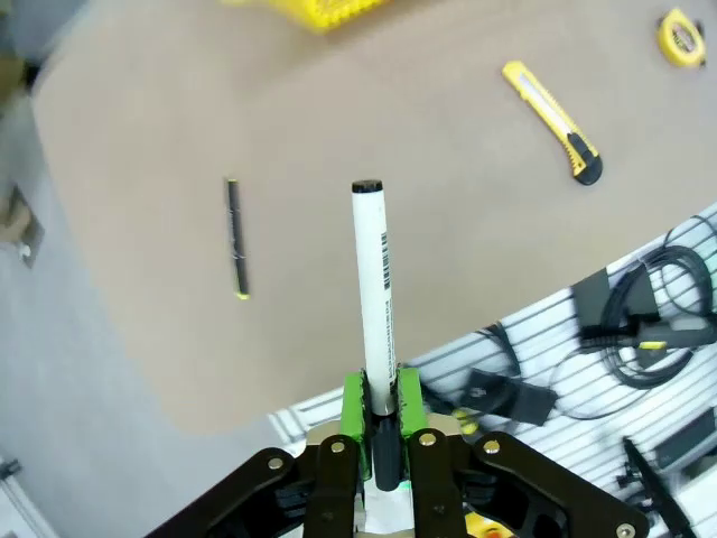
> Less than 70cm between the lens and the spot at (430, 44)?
yes
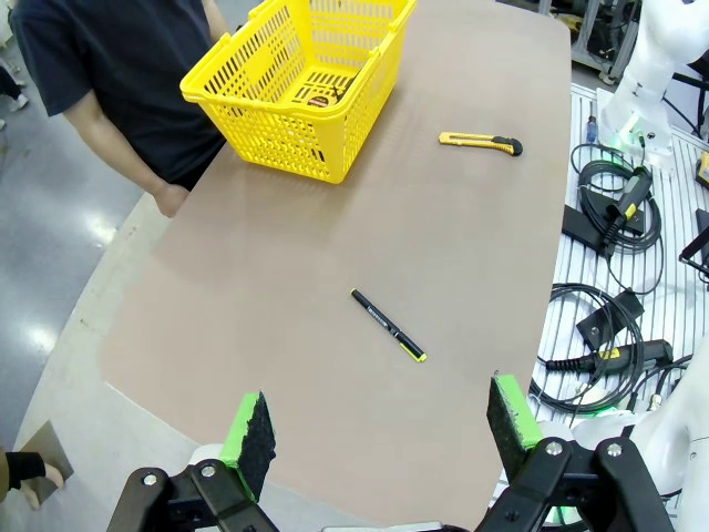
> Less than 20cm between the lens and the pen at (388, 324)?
no
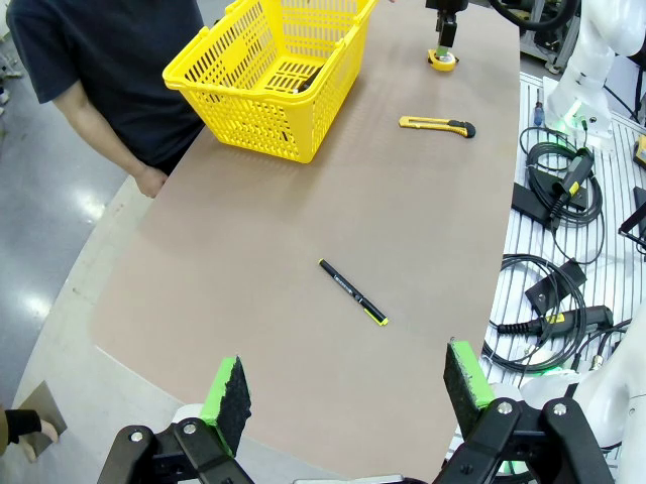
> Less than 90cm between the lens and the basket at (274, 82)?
yes
